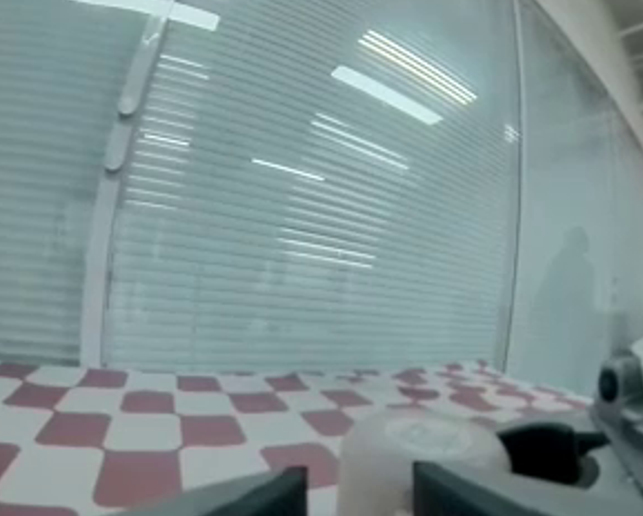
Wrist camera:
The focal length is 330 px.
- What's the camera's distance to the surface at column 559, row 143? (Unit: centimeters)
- 120.2 cm
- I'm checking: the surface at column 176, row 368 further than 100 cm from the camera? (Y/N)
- N
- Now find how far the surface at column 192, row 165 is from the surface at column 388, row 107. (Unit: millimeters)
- 488 mm
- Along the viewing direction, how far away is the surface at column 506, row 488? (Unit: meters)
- 0.066 m
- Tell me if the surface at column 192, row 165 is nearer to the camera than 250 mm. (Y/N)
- N
